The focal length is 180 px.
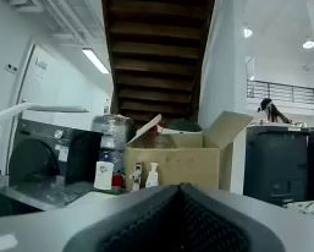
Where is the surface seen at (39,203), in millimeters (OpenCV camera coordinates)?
(-432, 293, 625)

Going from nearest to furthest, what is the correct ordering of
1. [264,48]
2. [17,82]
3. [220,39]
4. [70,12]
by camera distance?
[220,39] → [70,12] → [17,82] → [264,48]

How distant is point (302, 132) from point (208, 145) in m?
0.81

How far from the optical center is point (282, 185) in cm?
122.9

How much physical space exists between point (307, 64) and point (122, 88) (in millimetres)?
6877

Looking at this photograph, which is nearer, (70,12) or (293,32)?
(70,12)

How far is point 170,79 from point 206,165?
1881 mm

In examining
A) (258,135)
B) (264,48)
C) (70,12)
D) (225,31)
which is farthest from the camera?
(264,48)

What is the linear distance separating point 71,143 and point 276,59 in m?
7.09

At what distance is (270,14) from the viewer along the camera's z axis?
3.97 meters

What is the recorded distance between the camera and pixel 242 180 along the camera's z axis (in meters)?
1.20

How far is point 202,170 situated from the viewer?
3.263 feet

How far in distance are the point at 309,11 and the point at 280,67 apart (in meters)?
5.39

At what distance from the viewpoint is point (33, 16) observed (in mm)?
2274

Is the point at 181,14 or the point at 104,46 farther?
the point at 104,46

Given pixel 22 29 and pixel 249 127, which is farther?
pixel 22 29

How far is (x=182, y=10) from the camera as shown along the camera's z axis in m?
1.78

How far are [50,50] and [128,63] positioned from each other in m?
1.57

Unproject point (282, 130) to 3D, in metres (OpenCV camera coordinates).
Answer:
(0.955, 0.058, 1.232)

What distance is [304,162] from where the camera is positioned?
125.3 cm

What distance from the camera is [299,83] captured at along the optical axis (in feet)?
18.07

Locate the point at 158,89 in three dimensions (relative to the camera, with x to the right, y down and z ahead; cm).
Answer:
(1.4, -56.2, 285.9)

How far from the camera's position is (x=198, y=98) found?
292.4cm
